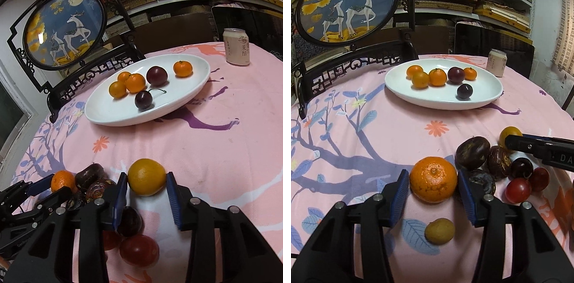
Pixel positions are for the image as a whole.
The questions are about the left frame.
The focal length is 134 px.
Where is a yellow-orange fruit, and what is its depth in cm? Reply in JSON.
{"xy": [146, 176], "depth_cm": 11.4}
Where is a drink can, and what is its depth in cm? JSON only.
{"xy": [236, 47], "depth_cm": 18.9}
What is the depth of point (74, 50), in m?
0.31
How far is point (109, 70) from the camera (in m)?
0.40
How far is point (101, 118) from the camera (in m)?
0.23
